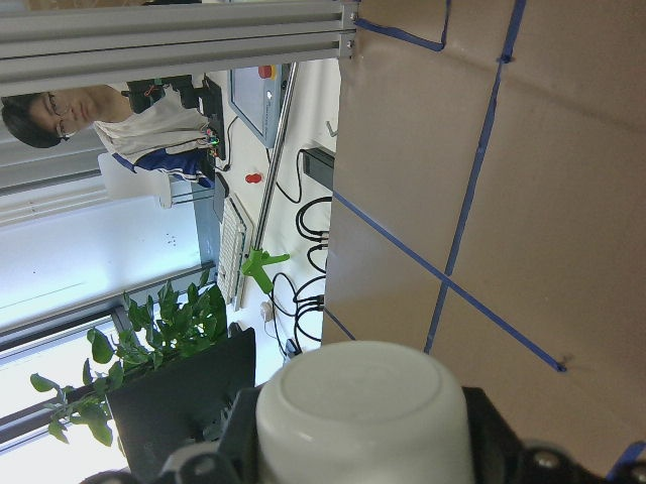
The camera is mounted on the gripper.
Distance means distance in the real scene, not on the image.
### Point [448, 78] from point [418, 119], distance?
6 cm.

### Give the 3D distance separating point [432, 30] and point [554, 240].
24 cm.

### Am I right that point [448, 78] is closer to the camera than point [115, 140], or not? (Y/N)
Y.

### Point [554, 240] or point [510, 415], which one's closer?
Point [554, 240].

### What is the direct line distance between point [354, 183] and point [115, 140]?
110 cm.

